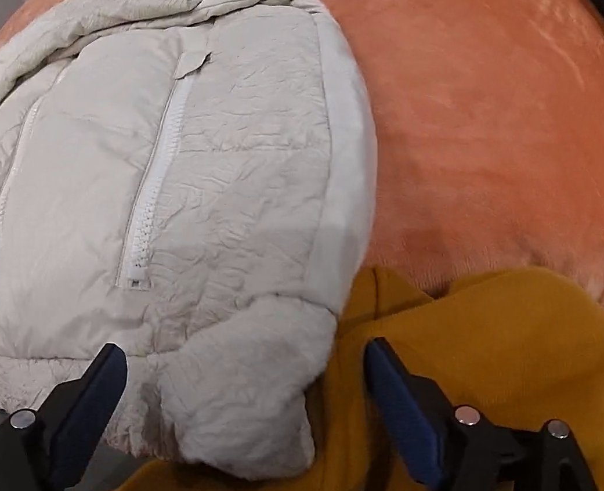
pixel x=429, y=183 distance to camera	19.3 centimeters.
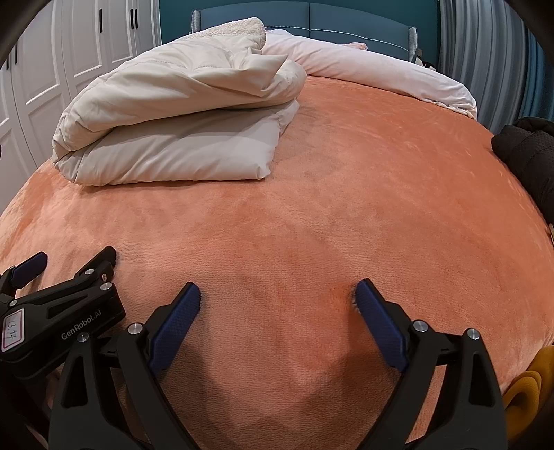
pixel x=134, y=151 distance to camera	16.8 centimeters.
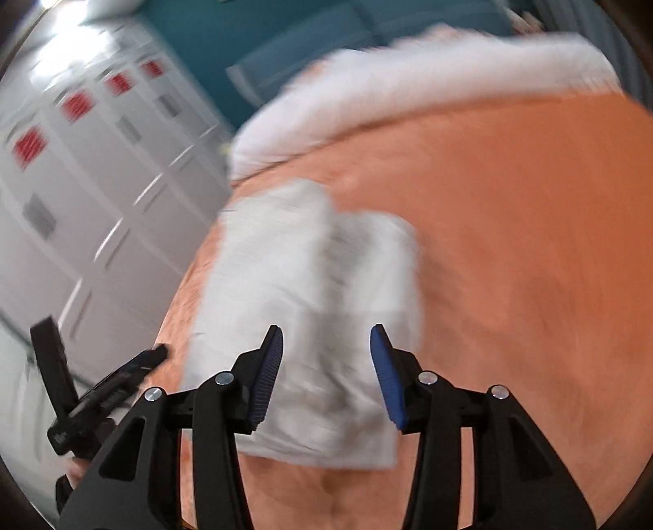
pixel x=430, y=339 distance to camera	22.3 centimeters.
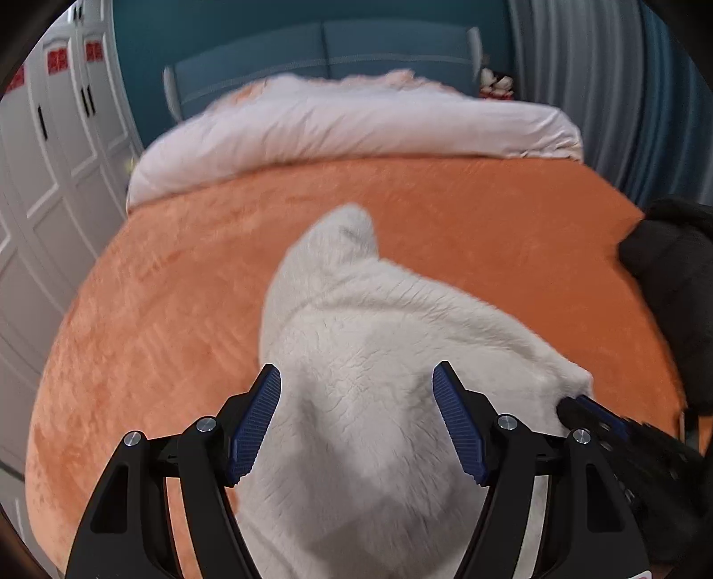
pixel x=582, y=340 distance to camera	28.5 centimeters.
